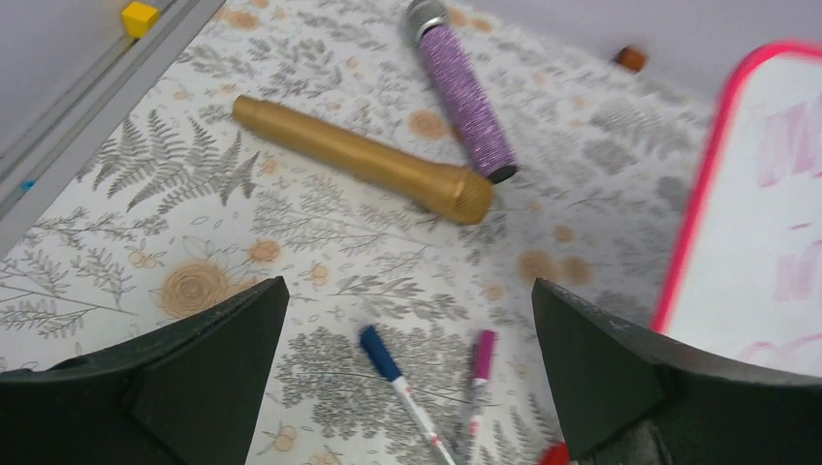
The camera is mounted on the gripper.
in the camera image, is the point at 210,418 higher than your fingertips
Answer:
No.
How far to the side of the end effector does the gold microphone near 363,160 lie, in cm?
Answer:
Left by 4.0 cm.
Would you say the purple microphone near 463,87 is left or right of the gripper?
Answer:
Right.
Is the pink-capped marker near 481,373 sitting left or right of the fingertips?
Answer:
Right.
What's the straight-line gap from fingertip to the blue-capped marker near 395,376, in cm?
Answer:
Around 16.3 cm.
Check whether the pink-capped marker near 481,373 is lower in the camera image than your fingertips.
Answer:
Yes.
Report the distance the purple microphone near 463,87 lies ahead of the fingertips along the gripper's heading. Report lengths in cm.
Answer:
Around 30.2 cm.
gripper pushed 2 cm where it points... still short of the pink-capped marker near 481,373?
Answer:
Yes.
